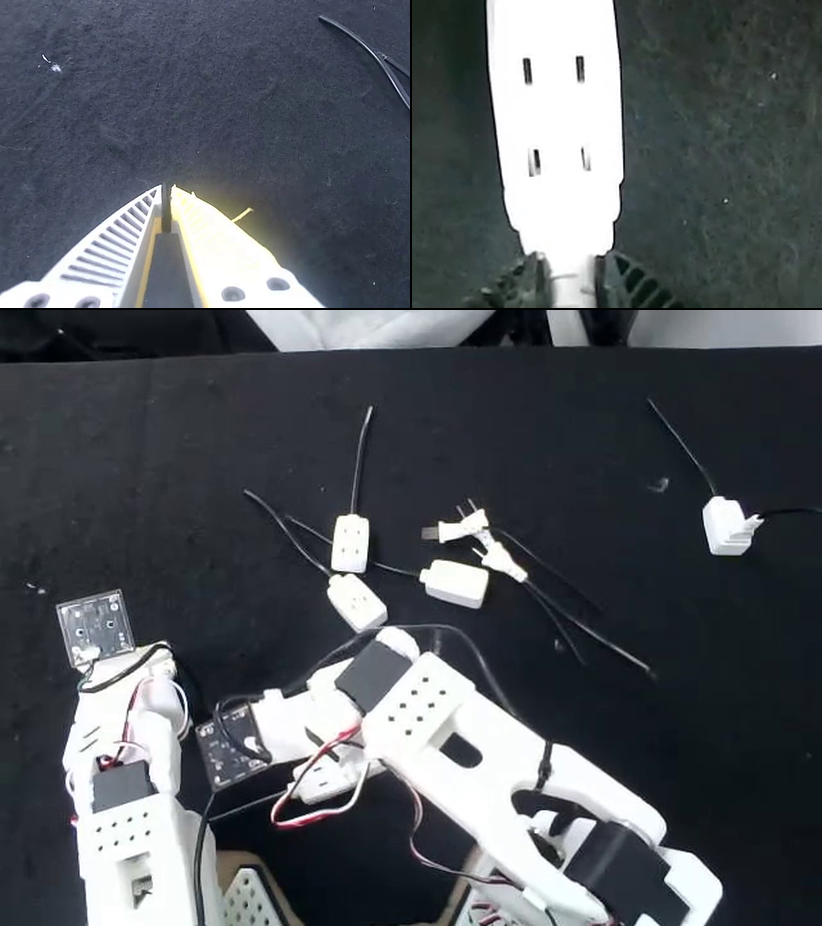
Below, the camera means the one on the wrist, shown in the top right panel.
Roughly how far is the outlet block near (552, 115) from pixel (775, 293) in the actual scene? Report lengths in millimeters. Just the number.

97

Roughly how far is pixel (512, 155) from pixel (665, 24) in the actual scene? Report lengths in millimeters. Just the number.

52

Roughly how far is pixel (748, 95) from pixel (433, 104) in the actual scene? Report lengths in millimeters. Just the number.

82

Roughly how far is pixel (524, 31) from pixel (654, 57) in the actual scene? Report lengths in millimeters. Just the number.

39

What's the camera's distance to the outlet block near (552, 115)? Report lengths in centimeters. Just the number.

13.9

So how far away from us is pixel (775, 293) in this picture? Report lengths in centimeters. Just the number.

19.2

